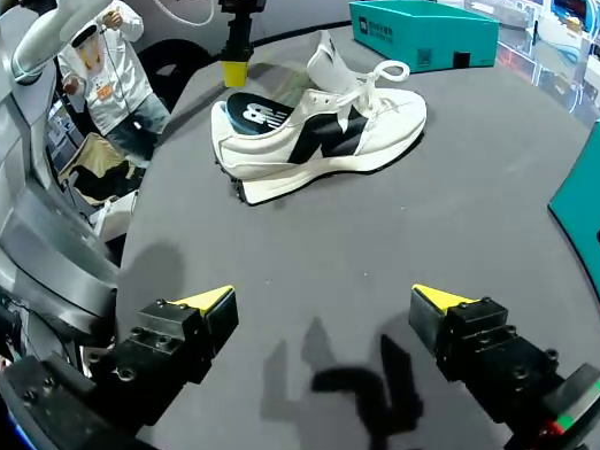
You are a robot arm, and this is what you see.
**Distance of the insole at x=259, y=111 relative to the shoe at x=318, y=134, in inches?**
2.9

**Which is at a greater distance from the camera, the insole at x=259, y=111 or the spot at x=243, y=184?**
spot at x=243, y=184

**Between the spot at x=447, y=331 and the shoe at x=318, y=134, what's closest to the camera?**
spot at x=447, y=331

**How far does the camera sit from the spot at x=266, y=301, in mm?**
236

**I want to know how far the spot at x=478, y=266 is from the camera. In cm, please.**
19.3

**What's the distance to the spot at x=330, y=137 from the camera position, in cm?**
25.6

